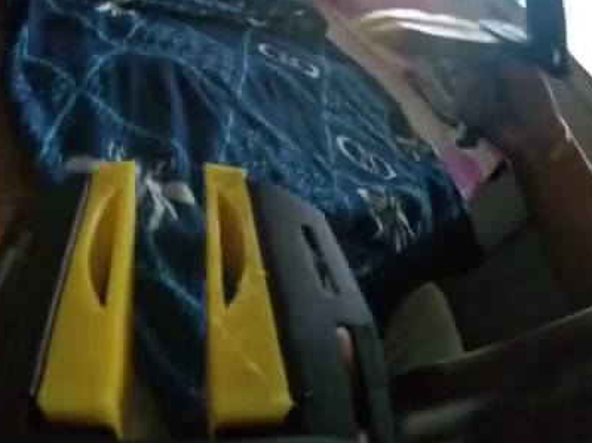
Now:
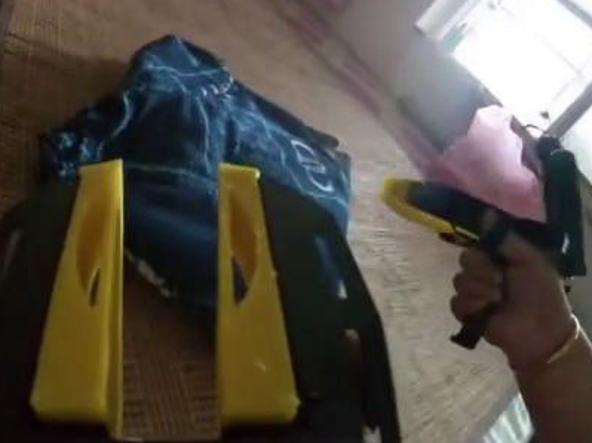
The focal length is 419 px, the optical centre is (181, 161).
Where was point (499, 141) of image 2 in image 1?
out of view
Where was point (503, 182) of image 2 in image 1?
out of view
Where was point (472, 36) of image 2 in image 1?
out of view
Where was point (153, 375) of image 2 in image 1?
out of view
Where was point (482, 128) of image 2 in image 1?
out of view
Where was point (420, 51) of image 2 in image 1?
out of view
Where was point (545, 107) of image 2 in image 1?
out of view
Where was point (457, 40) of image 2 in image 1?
out of view
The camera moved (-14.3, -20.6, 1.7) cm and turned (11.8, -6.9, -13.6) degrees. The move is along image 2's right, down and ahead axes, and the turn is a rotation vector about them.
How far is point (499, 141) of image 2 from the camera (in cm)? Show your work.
Same point in image 1: out of view, so can't triangulate
Depth ≈ 118.3 cm
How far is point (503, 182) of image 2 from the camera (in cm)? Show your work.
Same point in image 1: out of view, so can't triangulate
Depth ≈ 115.5 cm
